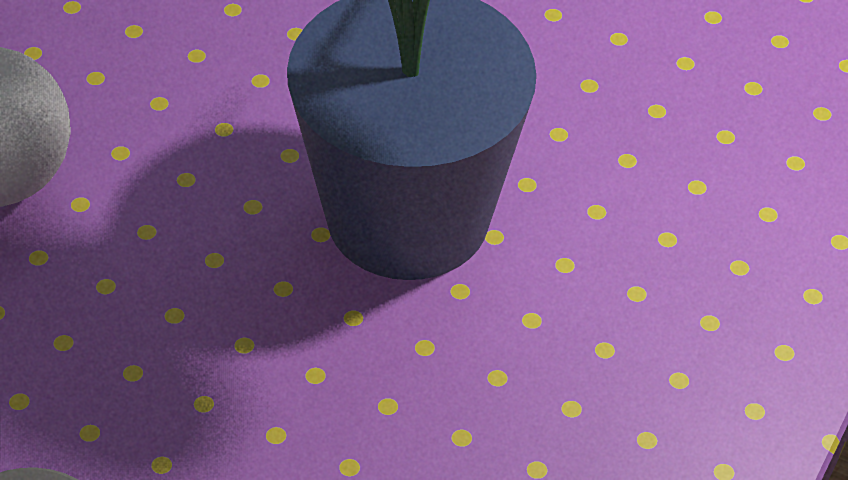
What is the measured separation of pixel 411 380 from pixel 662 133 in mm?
172

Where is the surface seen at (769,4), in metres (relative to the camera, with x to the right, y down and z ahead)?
(0.158, -0.107, 1.079)

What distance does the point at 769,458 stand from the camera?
0.922m

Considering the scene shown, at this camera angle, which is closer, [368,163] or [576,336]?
[368,163]

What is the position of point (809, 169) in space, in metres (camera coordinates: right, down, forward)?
(0.166, -0.030, 1.017)

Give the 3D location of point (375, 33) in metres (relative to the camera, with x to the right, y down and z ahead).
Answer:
(-0.019, -0.082, 0.940)

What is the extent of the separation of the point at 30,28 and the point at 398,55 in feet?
0.690

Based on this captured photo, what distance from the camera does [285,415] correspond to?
0.930m

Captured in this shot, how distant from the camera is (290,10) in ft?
3.512

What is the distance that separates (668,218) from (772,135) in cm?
6.8

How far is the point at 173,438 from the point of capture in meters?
0.922

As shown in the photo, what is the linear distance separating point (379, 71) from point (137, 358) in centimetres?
15.0

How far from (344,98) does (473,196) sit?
6.4 centimetres

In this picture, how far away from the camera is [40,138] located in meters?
0.956

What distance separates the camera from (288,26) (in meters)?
1.064

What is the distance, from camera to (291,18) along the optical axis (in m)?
1.067

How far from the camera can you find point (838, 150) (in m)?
1.024

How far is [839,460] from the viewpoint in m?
1.823

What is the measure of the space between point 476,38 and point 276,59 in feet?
0.463
